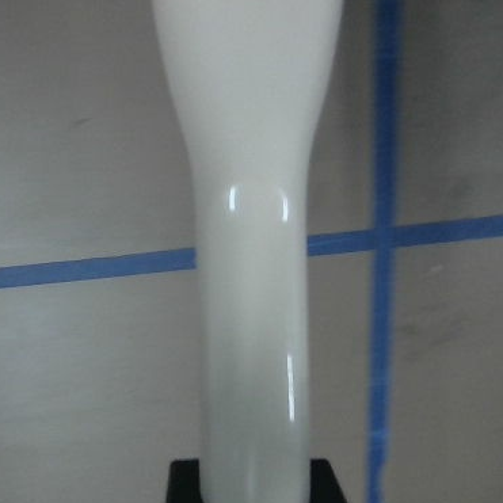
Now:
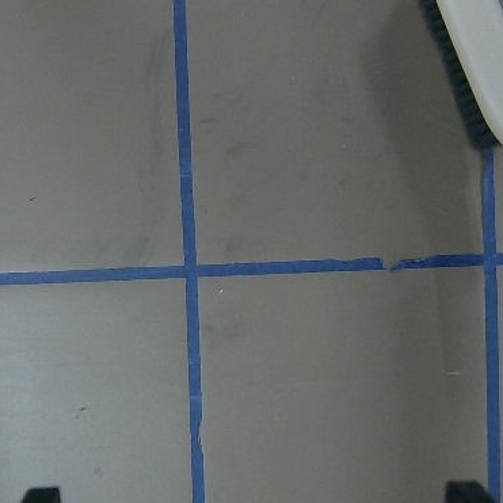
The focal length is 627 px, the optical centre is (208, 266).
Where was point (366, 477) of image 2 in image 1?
out of view
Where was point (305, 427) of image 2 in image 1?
out of view
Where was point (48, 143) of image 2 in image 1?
[32, 8]
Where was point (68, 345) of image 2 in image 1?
[120, 374]
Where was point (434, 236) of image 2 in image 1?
out of view
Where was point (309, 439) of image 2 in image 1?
out of view
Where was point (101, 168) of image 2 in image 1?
[149, 57]
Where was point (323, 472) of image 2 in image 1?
out of view
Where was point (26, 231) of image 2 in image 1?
[16, 191]
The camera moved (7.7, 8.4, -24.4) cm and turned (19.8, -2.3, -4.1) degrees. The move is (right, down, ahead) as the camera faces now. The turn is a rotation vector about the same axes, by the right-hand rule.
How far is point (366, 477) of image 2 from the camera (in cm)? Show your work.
Same point in image 1: out of view, so can't triangulate
Depth ≈ 50.9 cm
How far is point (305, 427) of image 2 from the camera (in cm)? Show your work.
Same point in image 1: out of view, so can't triangulate
Depth ≈ 50.9 cm
